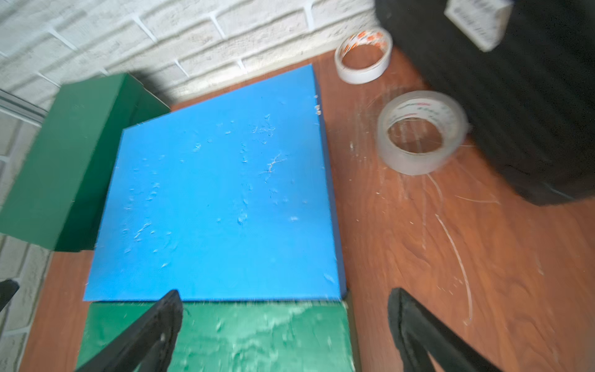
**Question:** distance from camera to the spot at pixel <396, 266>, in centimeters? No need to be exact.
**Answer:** approximately 27 centimeters

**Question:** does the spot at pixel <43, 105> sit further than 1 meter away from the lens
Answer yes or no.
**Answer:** no

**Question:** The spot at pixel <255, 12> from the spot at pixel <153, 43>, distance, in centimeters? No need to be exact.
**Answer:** approximately 23 centimeters

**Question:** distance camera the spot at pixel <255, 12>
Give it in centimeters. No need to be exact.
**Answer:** approximately 39 centimeters

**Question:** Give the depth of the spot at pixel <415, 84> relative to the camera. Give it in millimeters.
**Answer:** approximately 332 millimeters

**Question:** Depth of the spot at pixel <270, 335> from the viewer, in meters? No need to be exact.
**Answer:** approximately 0.19 meters

